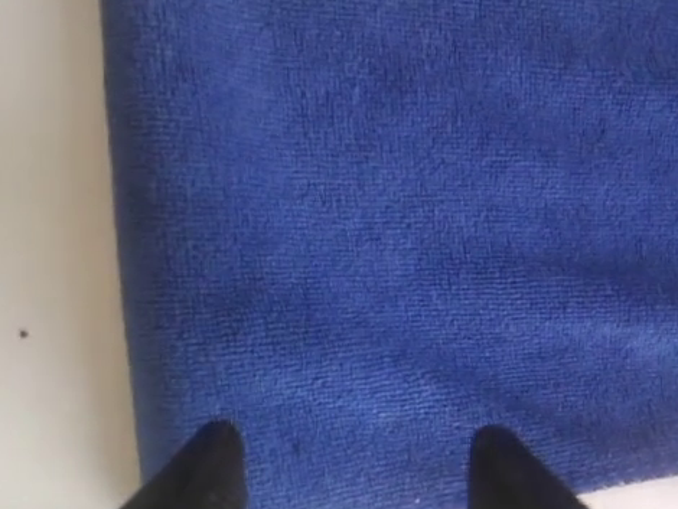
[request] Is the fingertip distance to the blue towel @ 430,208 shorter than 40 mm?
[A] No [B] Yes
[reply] A
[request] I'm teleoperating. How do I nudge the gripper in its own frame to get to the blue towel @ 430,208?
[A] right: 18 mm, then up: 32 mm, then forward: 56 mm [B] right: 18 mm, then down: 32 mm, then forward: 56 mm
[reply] A
